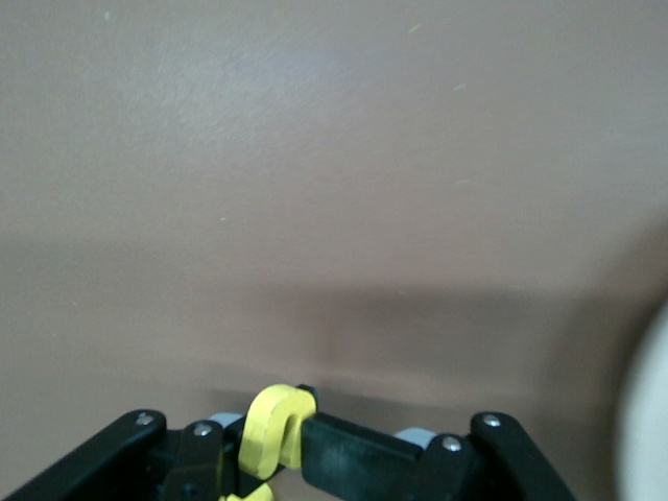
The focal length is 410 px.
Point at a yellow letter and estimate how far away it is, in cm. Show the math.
Location: (269, 428)
Edge pixels: (244, 423), (300, 439)
Apparent size = √((300 - 244)² + (439 - 423)²) = 58 px
Actual size ≈ 1.7 cm
Depth = focal length · actual size / apparent size = 410 · 1.7 / 58 = 12.0 cm
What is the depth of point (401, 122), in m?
0.149
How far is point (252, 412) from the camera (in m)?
0.116
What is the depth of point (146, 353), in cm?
16.3
